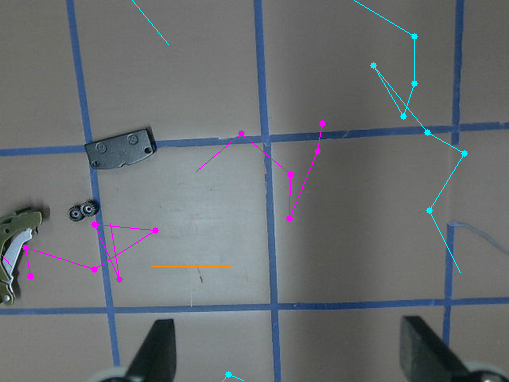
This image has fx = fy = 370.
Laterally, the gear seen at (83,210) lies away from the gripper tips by 0.253 metres to the left.
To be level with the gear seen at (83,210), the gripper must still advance 0.345 metres.
